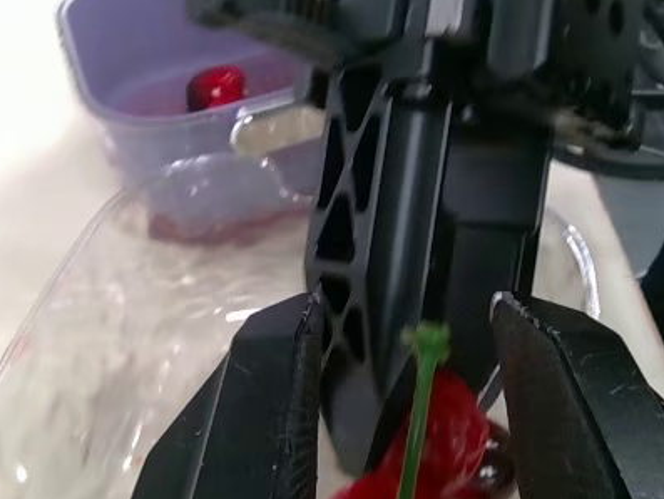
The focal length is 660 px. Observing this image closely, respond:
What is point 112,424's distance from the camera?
0.24 metres

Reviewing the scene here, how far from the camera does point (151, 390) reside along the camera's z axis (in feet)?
0.81

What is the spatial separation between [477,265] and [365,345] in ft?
0.09

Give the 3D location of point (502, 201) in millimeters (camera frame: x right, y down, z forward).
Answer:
(33, -9, 125)

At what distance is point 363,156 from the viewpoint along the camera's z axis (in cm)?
11.7

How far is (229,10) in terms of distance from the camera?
0.10 metres

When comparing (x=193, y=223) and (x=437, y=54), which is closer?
(x=437, y=54)

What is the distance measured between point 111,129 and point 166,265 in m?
0.07

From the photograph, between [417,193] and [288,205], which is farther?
[288,205]

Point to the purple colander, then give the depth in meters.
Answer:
[121, 39], 0.350 meters

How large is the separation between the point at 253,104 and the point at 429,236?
0.520 ft

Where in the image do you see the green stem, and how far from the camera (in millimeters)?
[408,451], 103 millimeters

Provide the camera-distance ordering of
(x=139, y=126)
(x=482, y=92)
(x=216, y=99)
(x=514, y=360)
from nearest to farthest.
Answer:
(x=514, y=360) < (x=482, y=92) < (x=139, y=126) < (x=216, y=99)

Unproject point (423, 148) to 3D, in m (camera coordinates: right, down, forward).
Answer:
(0.015, -0.017, 0.110)

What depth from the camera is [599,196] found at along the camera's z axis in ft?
1.05

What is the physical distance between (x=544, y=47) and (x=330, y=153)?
0.04 m

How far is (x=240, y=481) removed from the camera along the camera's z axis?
60 mm

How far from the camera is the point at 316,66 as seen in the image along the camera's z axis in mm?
130

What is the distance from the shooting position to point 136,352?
0.26 metres
